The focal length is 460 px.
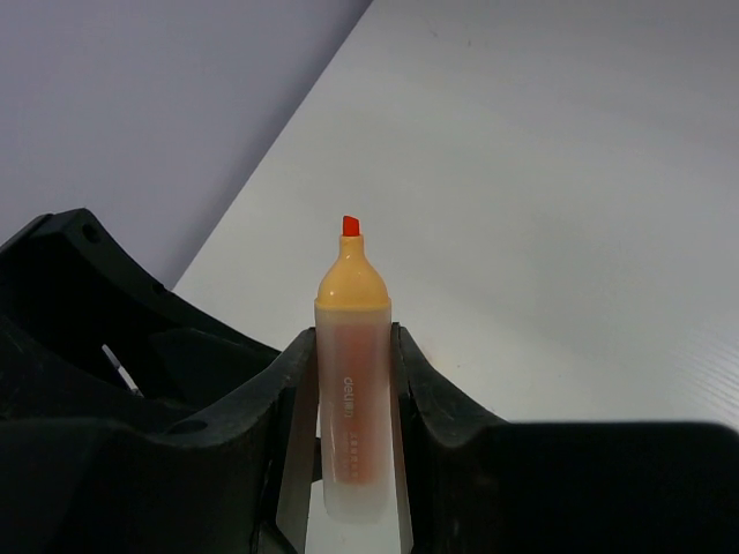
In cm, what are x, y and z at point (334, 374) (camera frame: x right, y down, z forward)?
(-1.1, 2.8, 13.8)

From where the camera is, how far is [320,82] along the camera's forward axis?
1.905ft

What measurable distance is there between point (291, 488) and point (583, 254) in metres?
0.323

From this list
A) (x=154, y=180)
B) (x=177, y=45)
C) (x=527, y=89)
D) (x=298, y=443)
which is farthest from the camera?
(x=154, y=180)

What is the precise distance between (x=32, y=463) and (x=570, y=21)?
0.519 metres

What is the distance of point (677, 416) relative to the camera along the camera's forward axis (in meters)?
0.288

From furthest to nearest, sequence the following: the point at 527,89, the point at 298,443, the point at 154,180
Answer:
the point at 154,180 > the point at 527,89 > the point at 298,443

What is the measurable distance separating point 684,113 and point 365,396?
1.190ft

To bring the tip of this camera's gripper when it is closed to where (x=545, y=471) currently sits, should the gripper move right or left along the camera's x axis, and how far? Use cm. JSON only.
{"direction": "right", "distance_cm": 1.7}

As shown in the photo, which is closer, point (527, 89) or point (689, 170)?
point (689, 170)

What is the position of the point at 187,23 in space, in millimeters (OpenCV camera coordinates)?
(-190, -265, 465)

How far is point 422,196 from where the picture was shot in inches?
17.49

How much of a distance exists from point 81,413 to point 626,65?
456 millimetres

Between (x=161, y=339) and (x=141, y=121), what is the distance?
0.402 metres

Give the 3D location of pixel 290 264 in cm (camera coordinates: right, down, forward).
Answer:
(-8.9, -1.7, 49.8)

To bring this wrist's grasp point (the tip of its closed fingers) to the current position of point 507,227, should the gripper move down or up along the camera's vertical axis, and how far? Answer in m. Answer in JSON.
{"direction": "up", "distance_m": 0.064}

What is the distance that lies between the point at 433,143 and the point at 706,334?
0.935ft

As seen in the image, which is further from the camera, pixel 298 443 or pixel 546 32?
pixel 546 32

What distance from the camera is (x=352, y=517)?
0.155m

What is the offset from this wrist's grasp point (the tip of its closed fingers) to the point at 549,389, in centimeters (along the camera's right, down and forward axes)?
(13.4, 6.0, 18.1)

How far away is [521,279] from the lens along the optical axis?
14.51 inches

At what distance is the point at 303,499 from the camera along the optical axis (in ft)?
0.346

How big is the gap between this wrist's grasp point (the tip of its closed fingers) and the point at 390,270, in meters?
0.286

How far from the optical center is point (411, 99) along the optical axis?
0.494 metres

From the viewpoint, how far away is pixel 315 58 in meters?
0.577

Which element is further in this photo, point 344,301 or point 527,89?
point 527,89

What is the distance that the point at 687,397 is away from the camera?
0.289 meters
